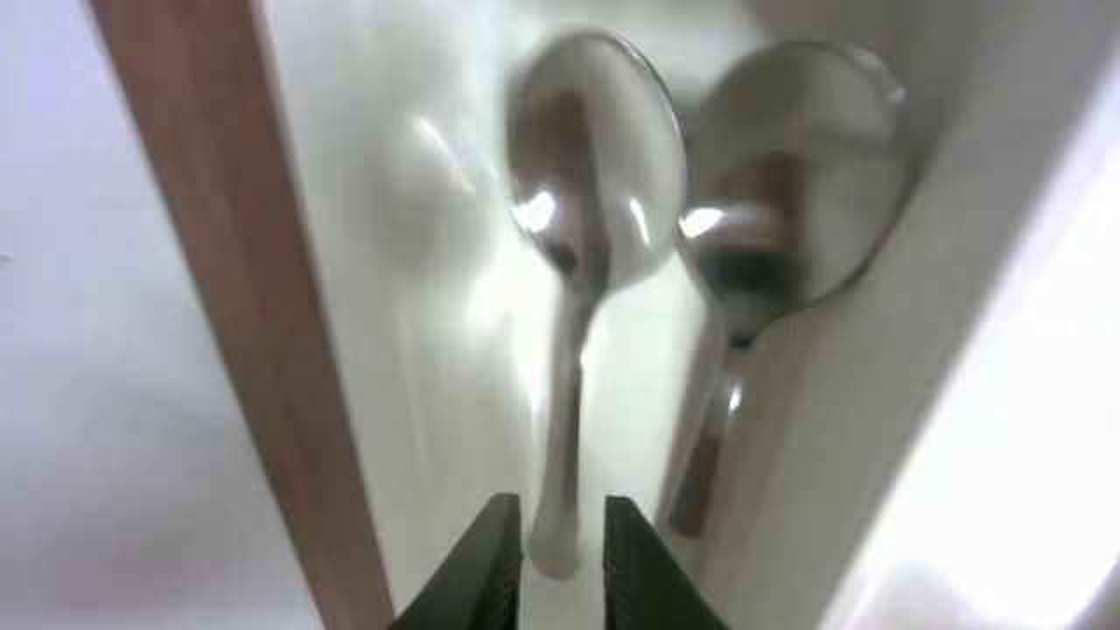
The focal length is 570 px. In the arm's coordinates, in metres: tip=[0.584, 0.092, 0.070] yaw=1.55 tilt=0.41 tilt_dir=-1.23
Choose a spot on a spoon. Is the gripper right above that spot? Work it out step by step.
Spoon: at (798, 154)
Spot straight below the gripper: (657, 312)
Error right in the image ≈ 0.026 m
Error up in the image ≈ 0.047 m
Image right, in the arm's axes = (cos(yaw), sin(yaw)) = (cos(1.55), sin(1.55)) = (0.021, 1.000)
Image up, in the arm's axes = (-sin(yaw), cos(yaw)) = (-1.000, 0.021)
Move = error right * image right + error up * image up = 0.026 * (0.021, 1.000) + 0.047 * (-1.000, 0.021) = (-0.046, 0.027) m
New position = tip + move = (0.584, 0.092) + (-0.046, 0.027) = (0.538, 0.119) m
Distance to move = sqrt((-0.046)^2 + 0.027^2) = 0.053 m
Lined up (within 0.02 m)? 0.053 >= 0.02, so no
